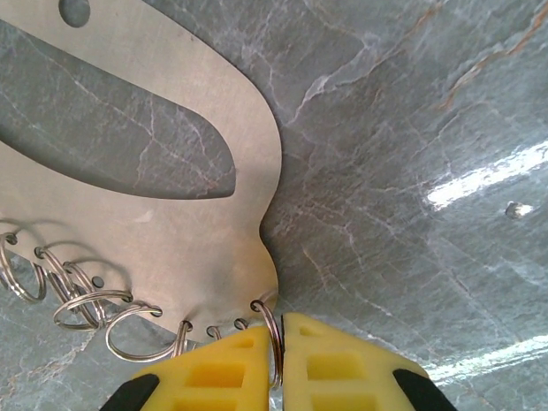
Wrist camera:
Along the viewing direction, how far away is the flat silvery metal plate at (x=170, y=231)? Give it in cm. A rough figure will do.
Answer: 10 centimetres.
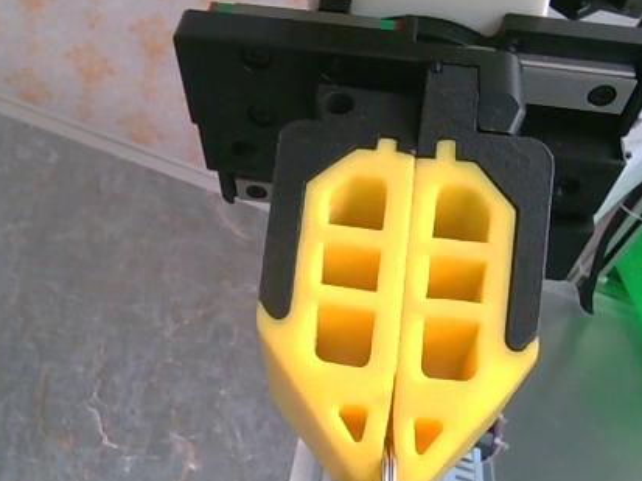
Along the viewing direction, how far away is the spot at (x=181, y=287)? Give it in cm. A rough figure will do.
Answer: 58 centimetres.
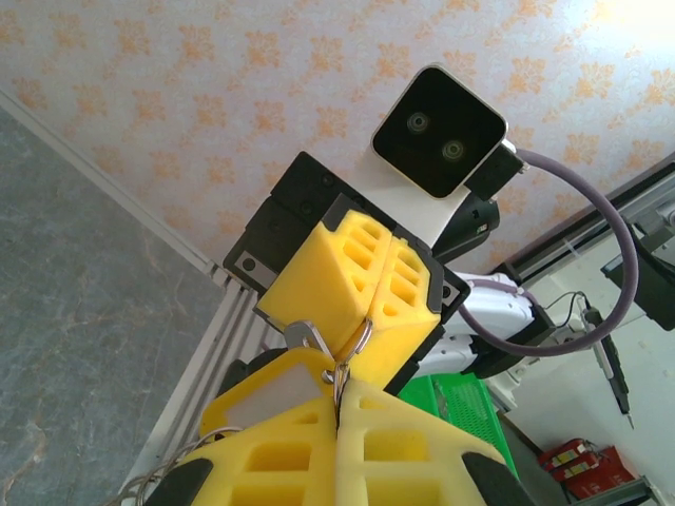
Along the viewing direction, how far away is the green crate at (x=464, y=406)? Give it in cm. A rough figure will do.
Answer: 96 centimetres.
